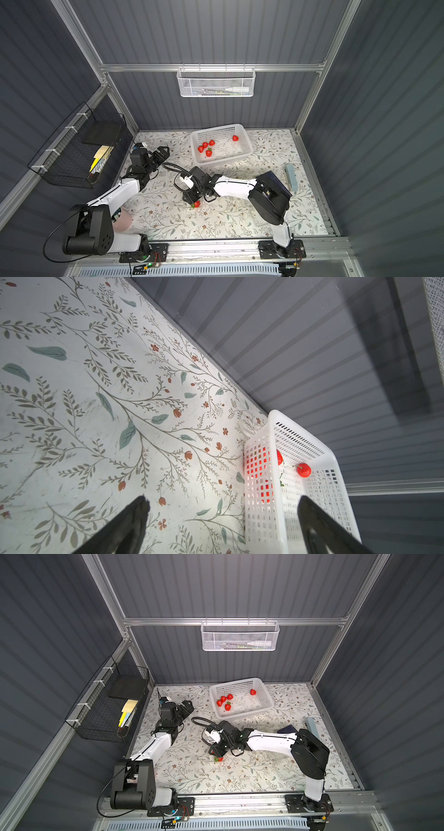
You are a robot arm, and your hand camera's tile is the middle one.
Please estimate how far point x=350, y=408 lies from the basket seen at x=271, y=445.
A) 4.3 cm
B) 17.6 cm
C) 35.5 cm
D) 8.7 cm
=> C)
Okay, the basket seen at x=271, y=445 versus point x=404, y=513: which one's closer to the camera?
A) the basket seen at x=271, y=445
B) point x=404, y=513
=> A)
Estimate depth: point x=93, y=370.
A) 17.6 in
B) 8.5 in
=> B)
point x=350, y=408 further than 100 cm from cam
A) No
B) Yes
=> A)
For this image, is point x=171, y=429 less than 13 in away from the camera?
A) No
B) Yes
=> B)
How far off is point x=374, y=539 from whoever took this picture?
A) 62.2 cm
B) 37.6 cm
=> A)
